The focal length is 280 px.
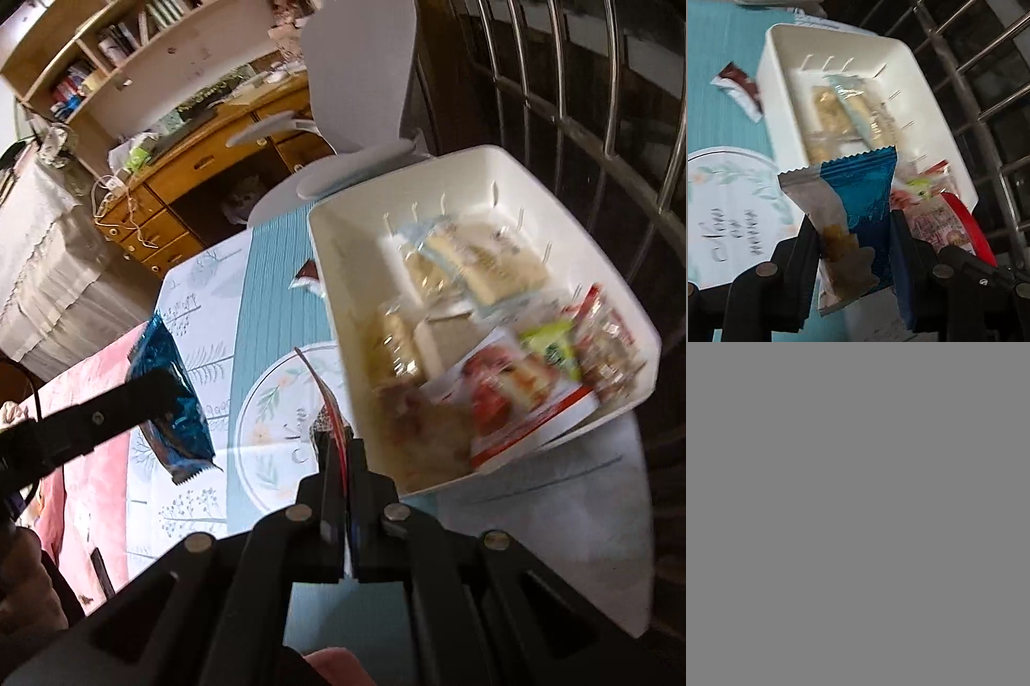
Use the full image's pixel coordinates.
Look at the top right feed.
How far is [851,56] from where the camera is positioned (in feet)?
1.440

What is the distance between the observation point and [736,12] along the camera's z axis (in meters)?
0.396

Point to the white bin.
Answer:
(779, 57)

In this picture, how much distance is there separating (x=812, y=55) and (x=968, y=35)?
38.6 cm

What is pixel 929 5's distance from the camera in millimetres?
623

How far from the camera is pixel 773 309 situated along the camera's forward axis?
0.224ft

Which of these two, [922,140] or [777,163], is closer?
[777,163]

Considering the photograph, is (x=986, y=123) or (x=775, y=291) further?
(x=986, y=123)

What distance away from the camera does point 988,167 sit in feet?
1.792

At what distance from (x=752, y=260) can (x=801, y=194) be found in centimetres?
23.1

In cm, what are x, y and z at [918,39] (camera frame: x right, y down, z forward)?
(15.9, -34.3, 66.5)

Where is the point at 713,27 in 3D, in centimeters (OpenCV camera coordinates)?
(-23.4, -22.8, 36.3)

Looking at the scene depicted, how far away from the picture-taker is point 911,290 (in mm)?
75

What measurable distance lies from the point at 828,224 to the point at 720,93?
31.7 centimetres

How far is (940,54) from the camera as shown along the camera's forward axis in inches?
23.98

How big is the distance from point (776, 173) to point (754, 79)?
14.7 cm

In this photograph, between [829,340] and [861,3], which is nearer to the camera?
[829,340]

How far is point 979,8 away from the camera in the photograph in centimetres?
51.7
